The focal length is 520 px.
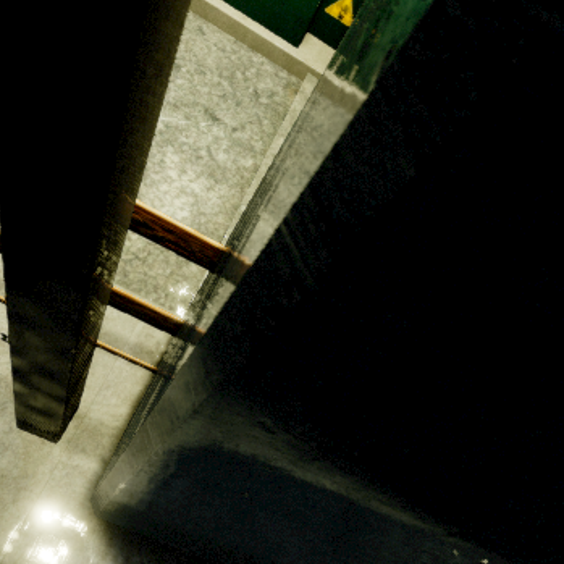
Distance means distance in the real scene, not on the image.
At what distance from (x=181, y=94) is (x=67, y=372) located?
2.67 meters

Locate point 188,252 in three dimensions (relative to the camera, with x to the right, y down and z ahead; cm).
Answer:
(-29, -9, 165)

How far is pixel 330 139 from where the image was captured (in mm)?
464

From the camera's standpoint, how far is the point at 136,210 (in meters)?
1.57

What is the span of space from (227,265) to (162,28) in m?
0.51

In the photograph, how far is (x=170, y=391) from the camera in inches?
36.5

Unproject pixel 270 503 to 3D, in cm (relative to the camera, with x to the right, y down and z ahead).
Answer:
(-2, 50, 116)

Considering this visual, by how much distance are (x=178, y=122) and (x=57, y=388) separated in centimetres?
236

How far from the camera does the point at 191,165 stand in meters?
3.38

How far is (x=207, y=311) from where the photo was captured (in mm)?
926

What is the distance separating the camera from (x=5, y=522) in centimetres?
200

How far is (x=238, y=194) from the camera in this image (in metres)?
3.42

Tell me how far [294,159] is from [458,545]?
2.68 feet

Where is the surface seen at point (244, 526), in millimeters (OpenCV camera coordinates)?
(-100, 685, 1438)

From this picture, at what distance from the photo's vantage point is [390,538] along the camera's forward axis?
3.64 feet

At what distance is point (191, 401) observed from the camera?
2.77 ft

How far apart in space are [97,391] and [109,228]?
1.61 meters
